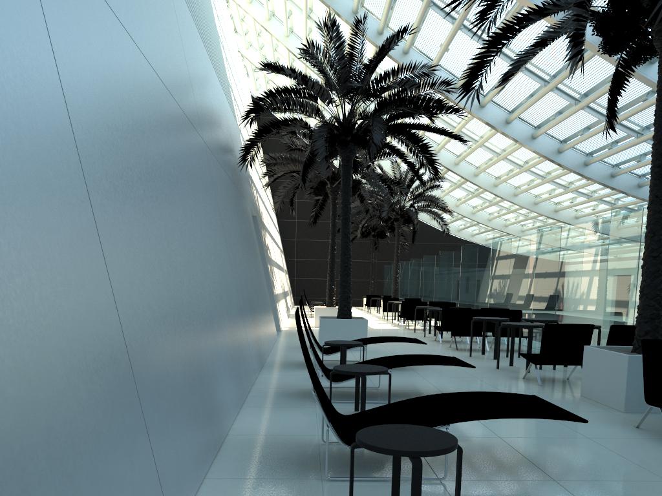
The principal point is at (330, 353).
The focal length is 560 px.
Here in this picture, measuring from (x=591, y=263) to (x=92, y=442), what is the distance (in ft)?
33.5

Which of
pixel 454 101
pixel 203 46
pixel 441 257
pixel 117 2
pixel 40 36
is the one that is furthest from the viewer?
pixel 441 257

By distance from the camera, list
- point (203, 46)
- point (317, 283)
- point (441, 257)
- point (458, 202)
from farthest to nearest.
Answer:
point (317, 283) > point (458, 202) > point (441, 257) > point (203, 46)

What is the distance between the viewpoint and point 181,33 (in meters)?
7.44

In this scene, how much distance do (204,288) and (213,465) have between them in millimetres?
1894

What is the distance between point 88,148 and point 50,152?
530mm

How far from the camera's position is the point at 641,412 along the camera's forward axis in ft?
20.5

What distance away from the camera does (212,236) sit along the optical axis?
256 inches

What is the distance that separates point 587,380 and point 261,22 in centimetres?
2159

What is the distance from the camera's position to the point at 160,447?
303cm

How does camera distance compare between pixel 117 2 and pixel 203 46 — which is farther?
pixel 203 46

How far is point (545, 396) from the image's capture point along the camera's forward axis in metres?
7.13

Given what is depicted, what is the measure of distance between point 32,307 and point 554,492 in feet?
10.7

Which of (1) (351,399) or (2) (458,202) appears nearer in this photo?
(1) (351,399)

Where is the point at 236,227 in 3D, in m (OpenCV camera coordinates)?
(-1.59, -2.12, 9.54)

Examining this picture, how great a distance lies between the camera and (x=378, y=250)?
3653 cm

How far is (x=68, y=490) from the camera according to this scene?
6.35 ft

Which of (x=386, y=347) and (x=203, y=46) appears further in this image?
(x=386, y=347)

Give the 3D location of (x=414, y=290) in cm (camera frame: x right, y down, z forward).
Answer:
(385, -284, 2589)

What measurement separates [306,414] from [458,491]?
2.85 meters

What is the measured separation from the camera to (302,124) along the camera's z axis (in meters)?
11.5

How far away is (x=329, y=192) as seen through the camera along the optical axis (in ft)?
57.7

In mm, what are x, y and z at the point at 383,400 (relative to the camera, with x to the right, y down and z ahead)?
(619, 564, 6619)
